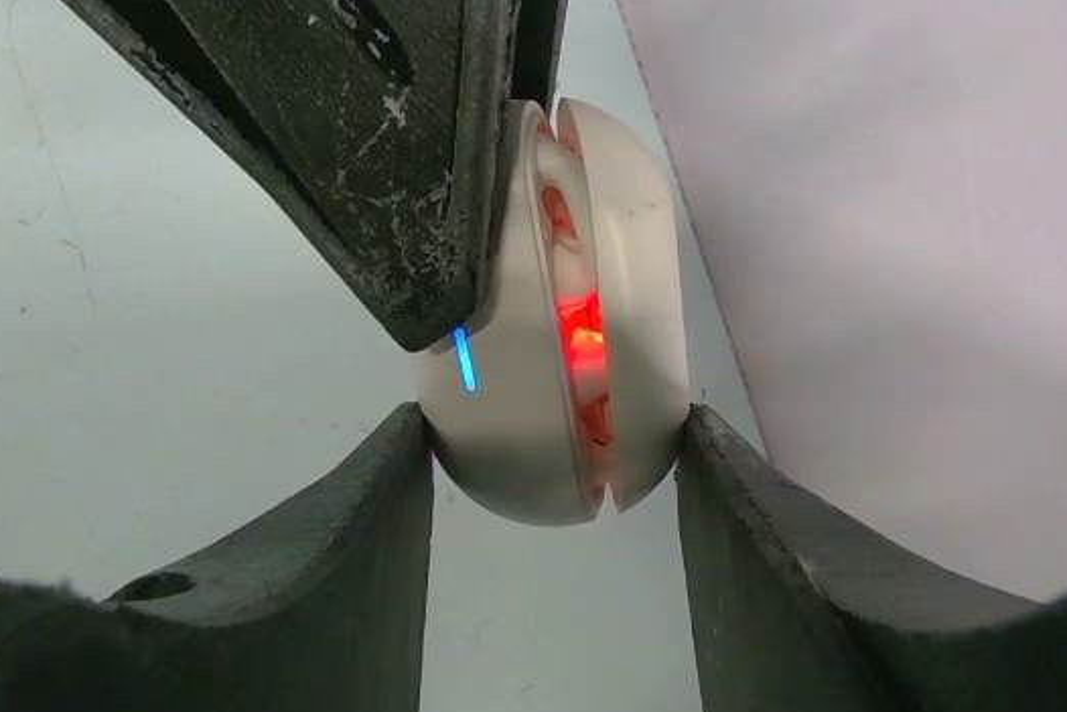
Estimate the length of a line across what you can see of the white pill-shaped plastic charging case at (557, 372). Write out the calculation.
Real size ≈ 5.9 cm
Opposite edges: (502, 515), (646, 146)
Size in pixels = √((646 - 502)² + (515 - 146)²) = 396 px
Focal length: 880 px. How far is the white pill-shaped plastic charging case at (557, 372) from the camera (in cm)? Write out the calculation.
Depth = focal length × real size / size in pixels = 880 × 5.9 / 396 = 13.1 cm
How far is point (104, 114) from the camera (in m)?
0.400
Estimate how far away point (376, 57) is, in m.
0.102
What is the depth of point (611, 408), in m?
0.127
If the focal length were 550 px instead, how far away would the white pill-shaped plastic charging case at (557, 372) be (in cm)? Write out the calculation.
Depth = focal length × real size / size in pixels = 550 × 5.9 / 396 = 8.2 cm
